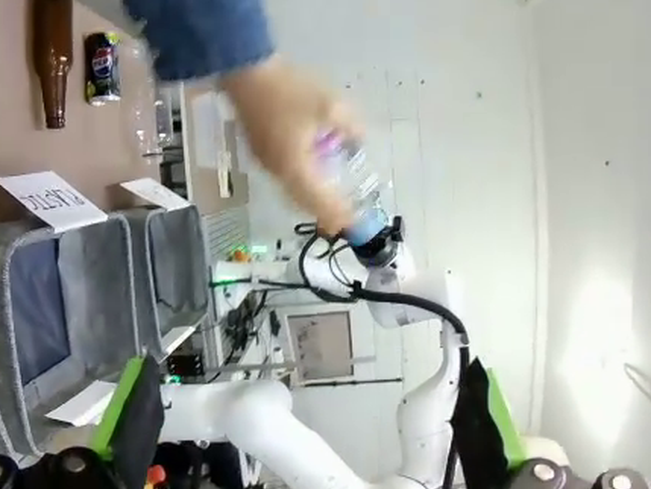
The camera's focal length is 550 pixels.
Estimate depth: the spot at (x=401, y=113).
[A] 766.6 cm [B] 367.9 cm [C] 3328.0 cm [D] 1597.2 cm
[B]
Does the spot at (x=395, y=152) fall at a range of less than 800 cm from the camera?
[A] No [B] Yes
[B]
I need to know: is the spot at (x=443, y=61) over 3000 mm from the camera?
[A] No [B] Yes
[B]
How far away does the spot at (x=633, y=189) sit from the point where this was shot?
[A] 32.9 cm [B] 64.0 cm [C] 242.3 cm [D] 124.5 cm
[C]
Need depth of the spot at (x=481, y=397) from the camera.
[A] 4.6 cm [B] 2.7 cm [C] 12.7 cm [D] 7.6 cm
[C]
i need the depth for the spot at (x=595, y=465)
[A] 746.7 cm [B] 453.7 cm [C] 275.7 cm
[C]
